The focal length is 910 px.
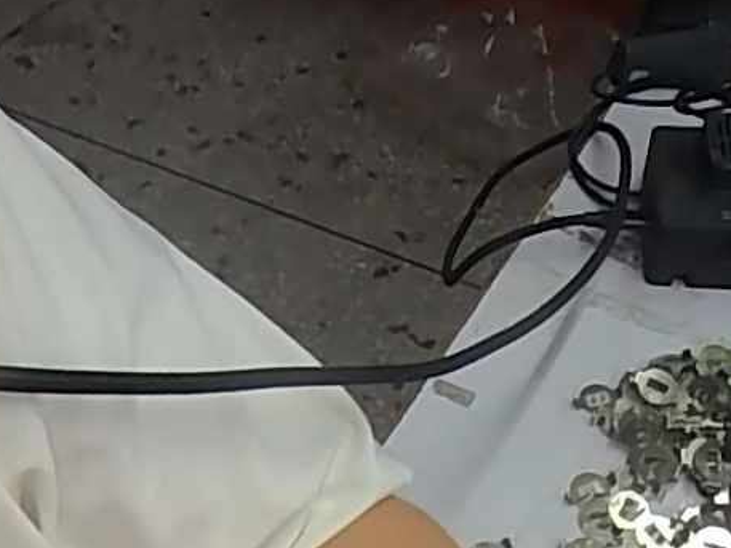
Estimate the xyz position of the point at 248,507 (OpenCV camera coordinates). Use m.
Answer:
(-0.031, 0.063, 0.249)

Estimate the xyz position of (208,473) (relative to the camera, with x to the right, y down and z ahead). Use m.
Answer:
(-0.041, 0.052, 0.242)

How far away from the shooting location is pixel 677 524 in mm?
355

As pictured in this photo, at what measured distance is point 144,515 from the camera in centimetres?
23.2

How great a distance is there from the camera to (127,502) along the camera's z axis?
229mm

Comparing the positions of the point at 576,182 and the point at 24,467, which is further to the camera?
the point at 576,182

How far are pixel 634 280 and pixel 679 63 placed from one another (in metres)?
0.156

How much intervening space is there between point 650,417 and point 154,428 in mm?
236

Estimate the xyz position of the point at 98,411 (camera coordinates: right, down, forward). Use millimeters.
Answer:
(-62, 32, 218)

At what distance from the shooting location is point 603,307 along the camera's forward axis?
1.433 feet

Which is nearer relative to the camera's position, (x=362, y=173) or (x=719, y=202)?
(x=719, y=202)

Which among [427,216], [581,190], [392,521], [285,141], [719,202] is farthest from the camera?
[285,141]

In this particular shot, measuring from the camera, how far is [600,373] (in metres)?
0.407

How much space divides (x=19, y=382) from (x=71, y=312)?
0.024 meters

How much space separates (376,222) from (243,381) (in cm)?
145.5

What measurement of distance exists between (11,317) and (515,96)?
1554 millimetres

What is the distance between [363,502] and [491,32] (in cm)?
152.4

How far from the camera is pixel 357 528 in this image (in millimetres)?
263

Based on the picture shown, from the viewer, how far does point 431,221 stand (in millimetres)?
1621

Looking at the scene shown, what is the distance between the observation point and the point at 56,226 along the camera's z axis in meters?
0.226

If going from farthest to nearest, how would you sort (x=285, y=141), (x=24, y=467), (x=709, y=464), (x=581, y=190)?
(x=285, y=141) → (x=581, y=190) → (x=709, y=464) → (x=24, y=467)

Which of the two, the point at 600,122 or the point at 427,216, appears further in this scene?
the point at 427,216

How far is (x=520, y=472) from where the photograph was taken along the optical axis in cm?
37.9
